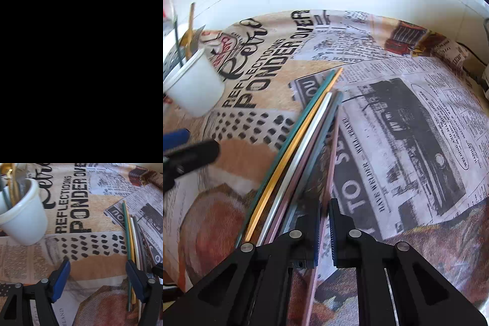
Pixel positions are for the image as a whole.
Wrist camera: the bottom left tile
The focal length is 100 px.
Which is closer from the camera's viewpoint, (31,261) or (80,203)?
(31,261)

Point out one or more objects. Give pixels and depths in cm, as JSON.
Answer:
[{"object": "white cup", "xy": [19, 219], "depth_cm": 10.9}]

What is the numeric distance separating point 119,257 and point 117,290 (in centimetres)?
5.8

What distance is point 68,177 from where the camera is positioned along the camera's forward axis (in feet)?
0.855

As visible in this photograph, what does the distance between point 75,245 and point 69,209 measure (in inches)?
3.31

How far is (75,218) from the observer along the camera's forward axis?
0.198 m

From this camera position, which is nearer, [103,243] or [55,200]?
[103,243]

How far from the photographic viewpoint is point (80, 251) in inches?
6.82

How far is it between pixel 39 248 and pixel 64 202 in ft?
0.396

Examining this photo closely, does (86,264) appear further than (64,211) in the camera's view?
No

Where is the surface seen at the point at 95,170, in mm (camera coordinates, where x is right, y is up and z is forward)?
(41, 266, 283)

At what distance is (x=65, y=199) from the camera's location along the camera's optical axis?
22.1cm

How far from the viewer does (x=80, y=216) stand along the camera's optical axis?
7.90 inches

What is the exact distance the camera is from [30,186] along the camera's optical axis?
11.3 centimetres

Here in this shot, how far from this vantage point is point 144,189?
0.254m

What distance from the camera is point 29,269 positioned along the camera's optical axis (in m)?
0.159

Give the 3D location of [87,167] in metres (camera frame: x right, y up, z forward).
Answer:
(0.010, 0.276, 0.276)

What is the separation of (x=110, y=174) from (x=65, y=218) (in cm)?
24.7
